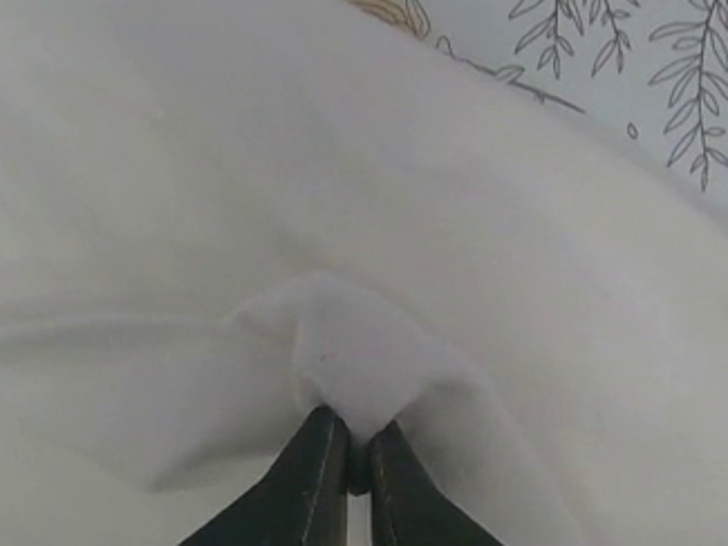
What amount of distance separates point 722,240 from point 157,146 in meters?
0.11

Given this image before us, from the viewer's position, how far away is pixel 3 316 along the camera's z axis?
7.34 inches

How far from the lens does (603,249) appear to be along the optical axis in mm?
175

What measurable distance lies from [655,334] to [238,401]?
3.41 inches

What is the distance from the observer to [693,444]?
0.586ft

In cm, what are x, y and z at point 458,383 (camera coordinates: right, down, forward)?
(2.0, 2.3, 18.3)

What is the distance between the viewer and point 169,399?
18.5cm

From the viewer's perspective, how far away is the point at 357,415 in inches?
7.16

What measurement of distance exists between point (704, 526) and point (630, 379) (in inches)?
1.42

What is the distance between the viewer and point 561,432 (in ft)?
0.60

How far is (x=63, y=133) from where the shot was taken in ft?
0.59

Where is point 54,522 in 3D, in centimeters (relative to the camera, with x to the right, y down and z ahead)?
(-6.5, 5.3, 18.2)

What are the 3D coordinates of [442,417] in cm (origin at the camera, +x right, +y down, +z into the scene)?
(1.7, 3.0, 18.4)

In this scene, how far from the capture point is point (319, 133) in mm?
176

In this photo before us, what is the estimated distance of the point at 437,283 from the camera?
18.0cm

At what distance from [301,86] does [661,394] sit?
0.10 metres

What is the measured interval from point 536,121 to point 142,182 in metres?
0.08
